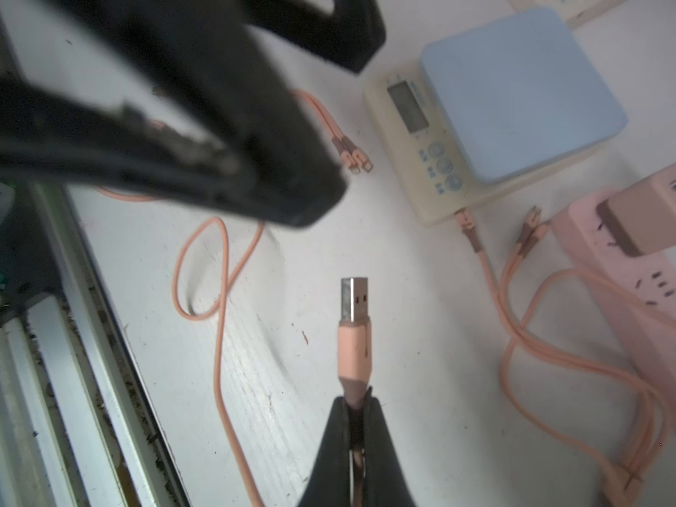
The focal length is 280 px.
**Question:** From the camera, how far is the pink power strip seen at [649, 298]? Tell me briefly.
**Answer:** It's 179 millimetres away.

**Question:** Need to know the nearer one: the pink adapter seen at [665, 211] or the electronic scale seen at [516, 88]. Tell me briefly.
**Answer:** The pink adapter is in front.

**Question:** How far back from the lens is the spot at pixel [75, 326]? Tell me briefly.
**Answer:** Looks like 241 millimetres.

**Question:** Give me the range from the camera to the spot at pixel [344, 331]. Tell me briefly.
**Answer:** The spot at pixel [344, 331] sits about 86 millimetres away.

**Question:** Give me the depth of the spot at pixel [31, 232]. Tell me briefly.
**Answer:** Approximately 249 millimetres.

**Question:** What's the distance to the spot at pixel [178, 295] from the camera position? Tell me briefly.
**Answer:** I'd say 236 millimetres.

